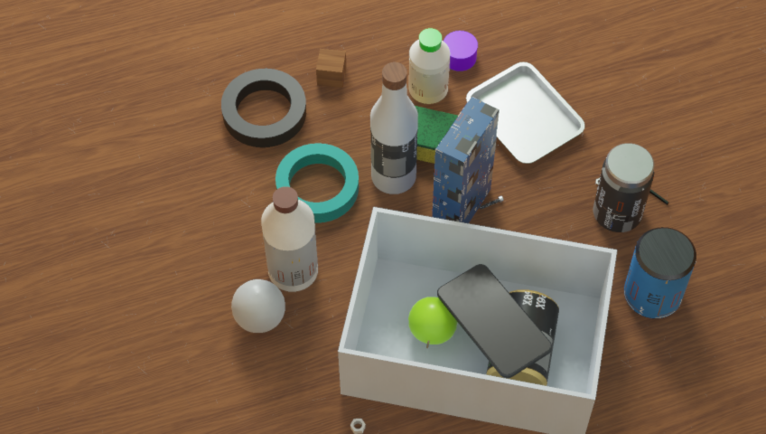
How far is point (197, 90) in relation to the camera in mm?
2075

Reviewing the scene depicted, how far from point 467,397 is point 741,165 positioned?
1.743ft

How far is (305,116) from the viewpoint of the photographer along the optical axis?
80.69 inches

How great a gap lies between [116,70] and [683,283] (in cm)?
83.6

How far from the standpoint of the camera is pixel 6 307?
1.903 metres

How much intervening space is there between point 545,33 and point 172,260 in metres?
0.623

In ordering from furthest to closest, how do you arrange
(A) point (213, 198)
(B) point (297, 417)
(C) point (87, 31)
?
1. (C) point (87, 31)
2. (A) point (213, 198)
3. (B) point (297, 417)

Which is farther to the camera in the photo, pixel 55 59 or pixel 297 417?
pixel 55 59

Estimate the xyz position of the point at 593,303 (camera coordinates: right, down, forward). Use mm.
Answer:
(268, 109, 1901)

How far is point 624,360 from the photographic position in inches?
73.36

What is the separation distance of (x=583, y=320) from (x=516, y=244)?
5.61 inches

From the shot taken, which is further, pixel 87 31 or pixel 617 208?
pixel 87 31

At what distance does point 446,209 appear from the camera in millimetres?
1902

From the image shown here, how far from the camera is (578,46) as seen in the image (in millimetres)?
2113

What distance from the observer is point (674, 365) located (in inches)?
73.20

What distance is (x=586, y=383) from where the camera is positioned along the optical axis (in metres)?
1.844

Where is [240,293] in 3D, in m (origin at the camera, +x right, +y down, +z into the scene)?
(-0.175, 0.094, 1.845)
